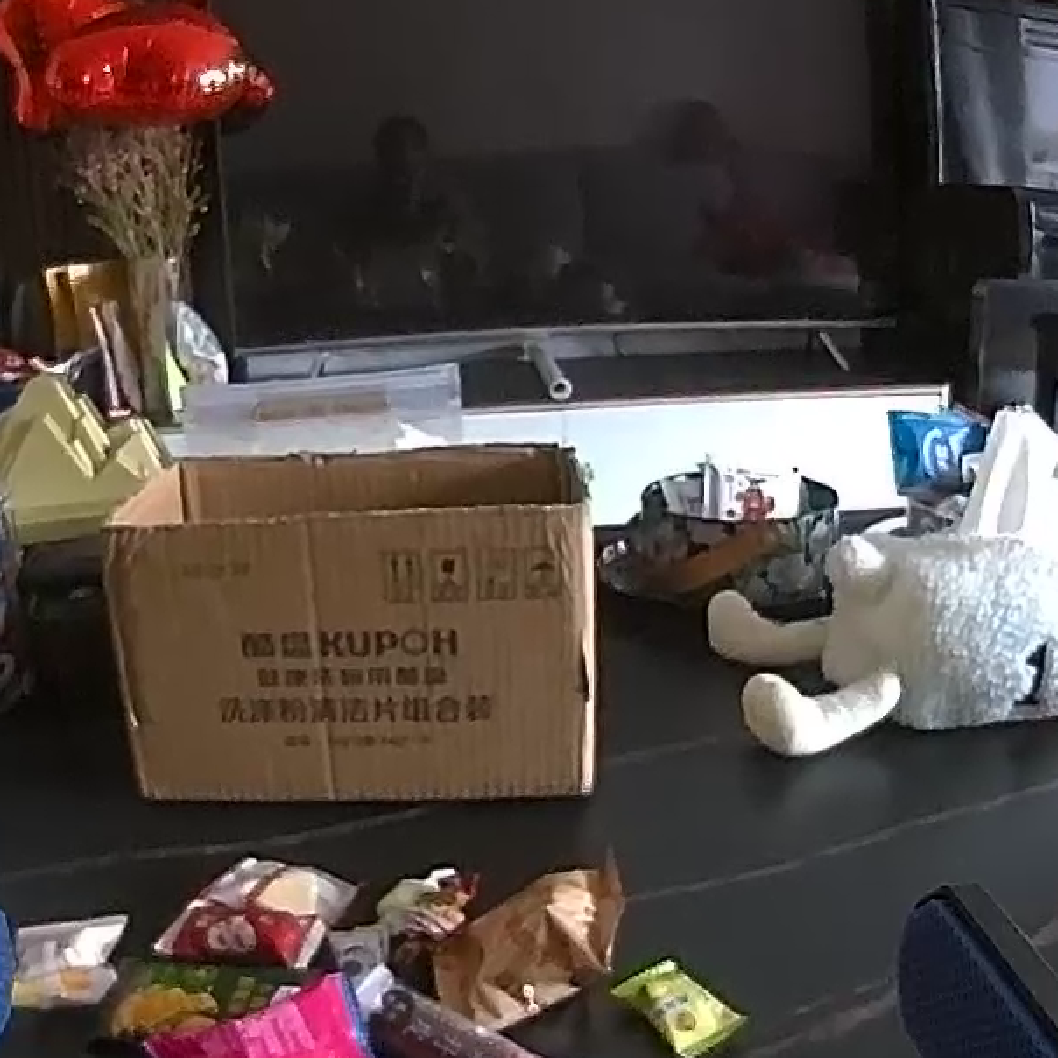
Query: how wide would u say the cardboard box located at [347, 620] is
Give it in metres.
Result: 0.231
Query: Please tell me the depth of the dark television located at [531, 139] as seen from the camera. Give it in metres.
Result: 1.790
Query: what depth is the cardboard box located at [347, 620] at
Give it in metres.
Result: 0.501
